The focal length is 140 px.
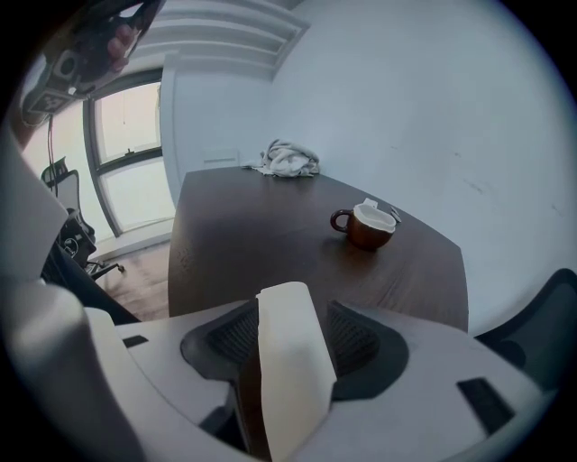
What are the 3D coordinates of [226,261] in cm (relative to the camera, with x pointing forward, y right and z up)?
(20.7, -10.1, -4.5)

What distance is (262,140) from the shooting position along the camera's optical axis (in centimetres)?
143.3

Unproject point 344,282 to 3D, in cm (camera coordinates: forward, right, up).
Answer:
(19.8, 8.6, -7.7)

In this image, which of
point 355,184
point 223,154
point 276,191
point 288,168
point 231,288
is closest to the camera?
point 231,288

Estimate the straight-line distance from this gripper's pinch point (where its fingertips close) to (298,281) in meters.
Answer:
0.091

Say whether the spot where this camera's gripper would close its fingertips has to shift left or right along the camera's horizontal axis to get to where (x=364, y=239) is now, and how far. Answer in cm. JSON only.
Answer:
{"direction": "right", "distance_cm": 15.8}

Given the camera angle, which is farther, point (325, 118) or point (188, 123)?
point (188, 123)

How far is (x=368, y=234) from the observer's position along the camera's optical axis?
0.804 ft

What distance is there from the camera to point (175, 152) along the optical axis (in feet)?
3.203

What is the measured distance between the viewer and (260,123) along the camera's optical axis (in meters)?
1.318

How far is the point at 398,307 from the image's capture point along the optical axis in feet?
0.531

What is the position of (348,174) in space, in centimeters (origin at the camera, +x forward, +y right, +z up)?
(77.4, 36.6, 36.6)

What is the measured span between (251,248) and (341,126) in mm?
921

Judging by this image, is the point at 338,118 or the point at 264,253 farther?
the point at 338,118

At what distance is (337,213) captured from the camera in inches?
10.74

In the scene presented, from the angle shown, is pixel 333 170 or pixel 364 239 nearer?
pixel 364 239

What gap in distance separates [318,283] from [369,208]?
0.665 ft

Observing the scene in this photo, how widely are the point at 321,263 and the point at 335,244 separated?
0.223 ft

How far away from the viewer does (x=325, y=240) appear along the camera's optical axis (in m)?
0.284

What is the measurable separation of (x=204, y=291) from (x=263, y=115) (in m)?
1.854

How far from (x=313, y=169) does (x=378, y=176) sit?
0.398m

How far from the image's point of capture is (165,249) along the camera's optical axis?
119.2cm

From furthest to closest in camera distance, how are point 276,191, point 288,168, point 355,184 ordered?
point 355,184 > point 288,168 > point 276,191

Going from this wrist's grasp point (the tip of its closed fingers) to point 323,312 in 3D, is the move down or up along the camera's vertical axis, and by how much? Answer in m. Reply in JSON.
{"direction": "down", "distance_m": 0.046}

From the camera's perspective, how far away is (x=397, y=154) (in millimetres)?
511

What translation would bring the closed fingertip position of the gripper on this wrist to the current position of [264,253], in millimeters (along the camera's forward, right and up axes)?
(127, -36, 19)

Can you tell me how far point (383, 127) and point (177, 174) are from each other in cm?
168.1
